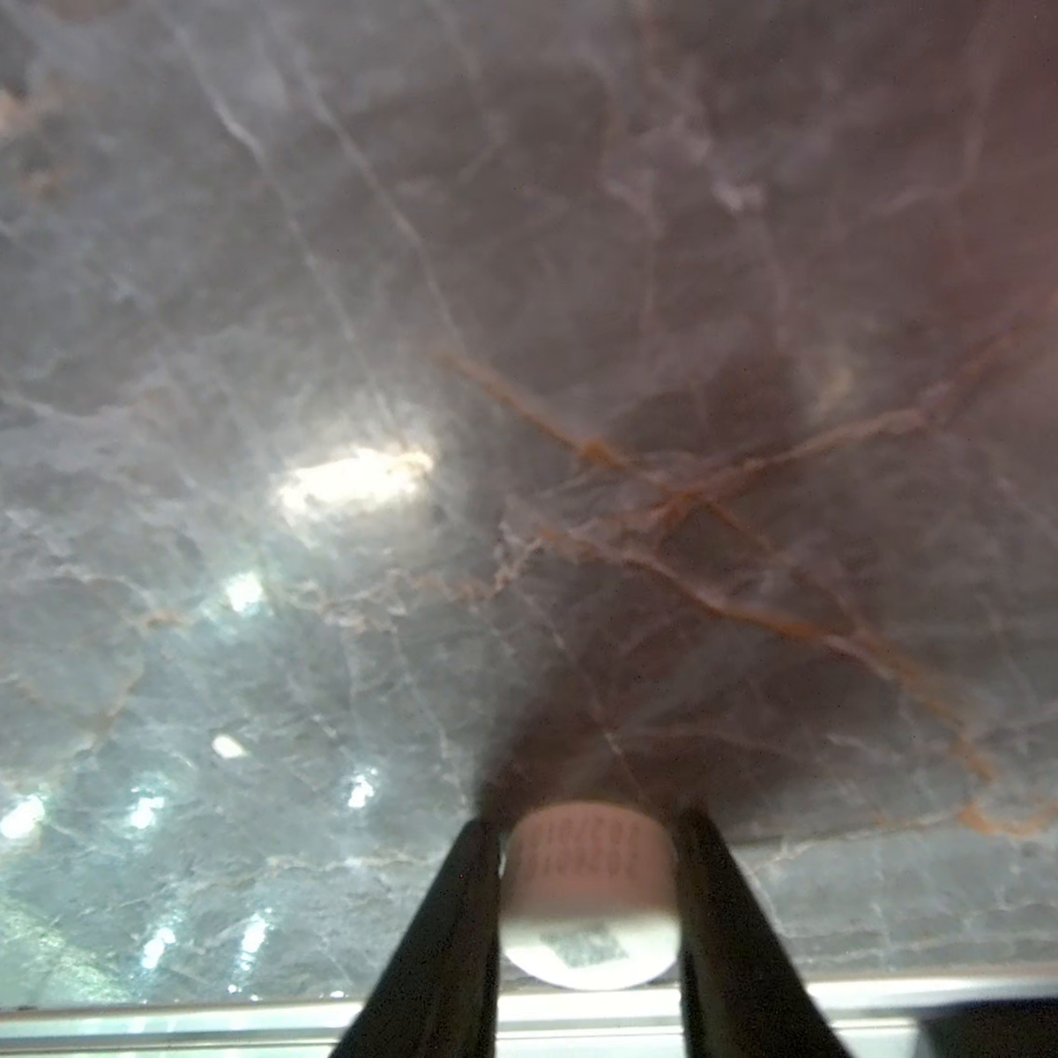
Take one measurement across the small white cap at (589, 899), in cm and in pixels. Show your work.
Actual size ≈ 2.8 cm
Edge pixels: (589, 802), (589, 989)
Size in pixels = 989 - 802 = 187 px
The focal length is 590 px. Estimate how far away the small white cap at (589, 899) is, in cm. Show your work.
Distance = focal length * actual size / size in pixels = 590 * 2.8 / 187 = 8.8 cm
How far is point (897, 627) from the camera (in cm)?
7.4
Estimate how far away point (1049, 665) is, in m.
0.076
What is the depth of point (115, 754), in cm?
9.3
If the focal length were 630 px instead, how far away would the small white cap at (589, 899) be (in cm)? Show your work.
Distance = focal length * actual size / size in pixels = 630 * 2.8 / 187 = 9.4 cm
